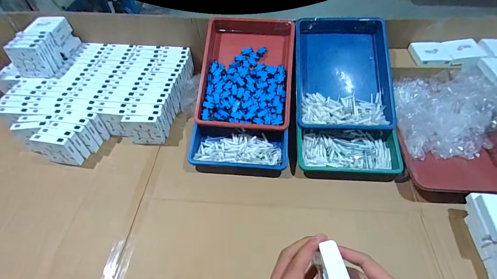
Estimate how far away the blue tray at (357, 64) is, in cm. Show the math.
Edge pixels: (343, 18), (343, 129)
Actual size ≈ 28.9 cm
Apparent size = 129 - 18 = 111 px
Focal length ≈ 270 px
Distance from the camera = focal length * actual size / apparent size = 270 * 28.9 / 111 = 70.3 cm
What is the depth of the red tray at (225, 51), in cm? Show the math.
Edge pixels: (244, 18), (244, 128)
Actual size ≈ 29.3 cm
Apparent size = 128 - 18 = 110 px
Distance from the camera = focal length * actual size / apparent size = 270 * 29.3 / 110 = 71.9 cm
